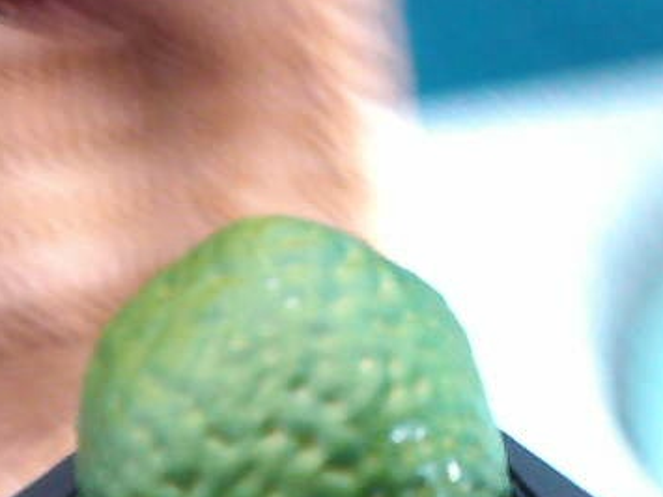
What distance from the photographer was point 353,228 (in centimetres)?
21.3

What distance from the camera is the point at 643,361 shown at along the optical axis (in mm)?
318

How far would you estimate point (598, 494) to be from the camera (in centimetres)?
31.5

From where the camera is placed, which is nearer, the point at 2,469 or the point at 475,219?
the point at 2,469

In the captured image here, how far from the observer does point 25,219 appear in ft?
0.760

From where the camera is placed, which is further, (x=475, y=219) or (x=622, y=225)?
(x=622, y=225)

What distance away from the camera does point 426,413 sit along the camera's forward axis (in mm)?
93

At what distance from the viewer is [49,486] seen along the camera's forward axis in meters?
0.102

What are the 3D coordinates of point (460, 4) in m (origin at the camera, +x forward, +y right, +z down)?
(0.281, 0.042, -0.080)

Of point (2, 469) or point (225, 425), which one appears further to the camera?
point (2, 469)

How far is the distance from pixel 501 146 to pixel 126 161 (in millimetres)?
128

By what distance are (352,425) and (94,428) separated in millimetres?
31

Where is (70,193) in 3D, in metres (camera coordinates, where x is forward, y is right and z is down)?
(0.235, -0.073, -0.015)

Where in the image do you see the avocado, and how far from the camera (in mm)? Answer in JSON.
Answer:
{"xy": [297, 473], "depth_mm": 85}

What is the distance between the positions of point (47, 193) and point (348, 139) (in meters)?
0.087

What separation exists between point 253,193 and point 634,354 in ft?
0.540

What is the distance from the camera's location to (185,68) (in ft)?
0.791

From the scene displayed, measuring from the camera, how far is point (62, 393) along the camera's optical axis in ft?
0.747
